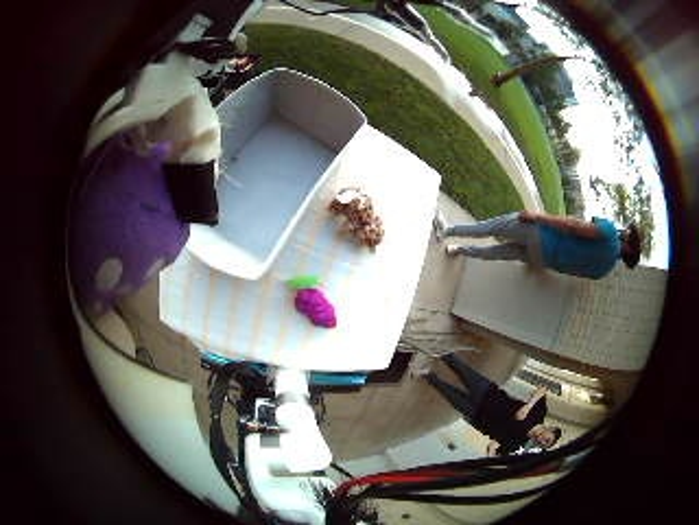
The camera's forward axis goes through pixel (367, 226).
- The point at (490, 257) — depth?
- 49.0in
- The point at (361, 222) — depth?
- 14.0in
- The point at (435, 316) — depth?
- 61.9in
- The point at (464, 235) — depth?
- 52.7in
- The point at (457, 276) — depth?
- 66.8in
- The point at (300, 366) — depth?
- 14.1in
